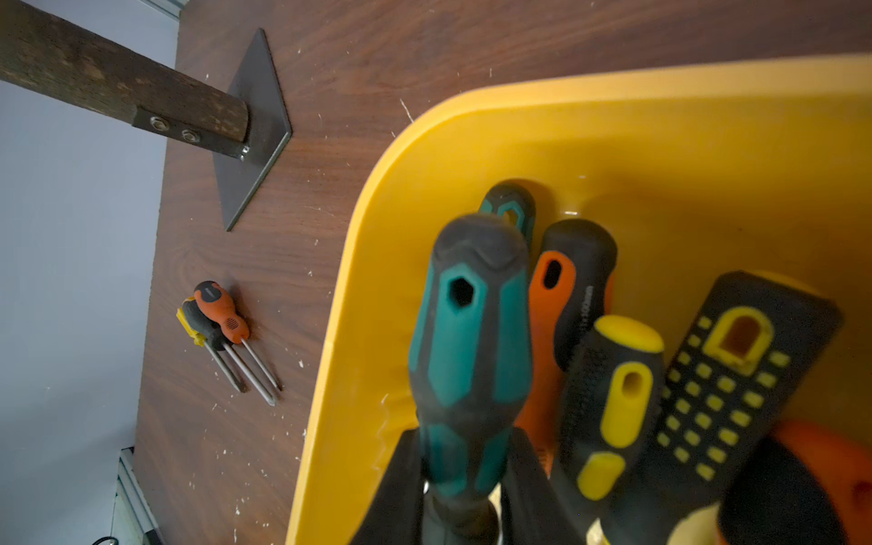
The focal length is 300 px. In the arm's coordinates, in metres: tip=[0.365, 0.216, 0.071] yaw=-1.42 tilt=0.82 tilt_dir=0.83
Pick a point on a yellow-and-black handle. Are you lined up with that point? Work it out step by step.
Yellow-and-black handle: at (618, 392)
Going straight down, the gripper lands at: (466, 450)
Error right in the image ~ 0.041 m
Error up in the image ~ 0.019 m
Image right, in the arm's axes = (cos(yaw), sin(yaw)) = (cos(-1.42), sin(-1.42)) = (0.150, -0.989)
Image up, in the arm's axes = (-sin(yaw), cos(yaw)) = (0.989, 0.150)
Move = error right * image right + error up * image up = 0.041 * (0.150, -0.989) + 0.019 * (0.989, 0.150) = (0.025, -0.038) m
Goal = tip + move = (0.365, 0.216) + (0.025, -0.038) = (0.390, 0.178) m
Length of the move = sqrt(0.025**2 + (-0.038)**2) = 0.045 m
Lined up (within 0.02 m)? 0.045 >= 0.02, so no
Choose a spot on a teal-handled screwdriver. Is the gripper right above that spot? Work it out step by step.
Teal-handled screwdriver: at (467, 339)
Going straight down, the gripper lands at: (466, 450)
Error right in the image ~ 0.018 m
Error up in the image ~ 0.034 m
Image right, in the arm's axes = (cos(yaw), sin(yaw)) = (cos(-1.42), sin(-1.42)) = (0.150, -0.989)
Image up, in the arm's axes = (-sin(yaw), cos(yaw)) = (0.989, 0.150)
Move = error right * image right + error up * image up = 0.018 * (0.150, -0.989) + 0.034 * (0.989, 0.150) = (0.036, -0.013) m
Goal = tip + move = (0.365, 0.216) + (0.036, -0.013) = (0.401, 0.203) m
Length of the move = sqrt(0.036**2 + (-0.013)**2) = 0.038 m
Lined up (within 0.02 m)? 0.038 >= 0.02, so no
